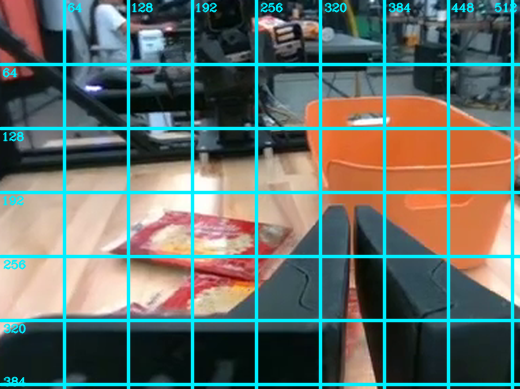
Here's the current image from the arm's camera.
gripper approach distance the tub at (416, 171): 9.4 inches
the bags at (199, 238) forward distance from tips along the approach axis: 12.3 inches
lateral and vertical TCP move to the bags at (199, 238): 5.2 inches left; 8.0 inches down
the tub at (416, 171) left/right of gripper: right
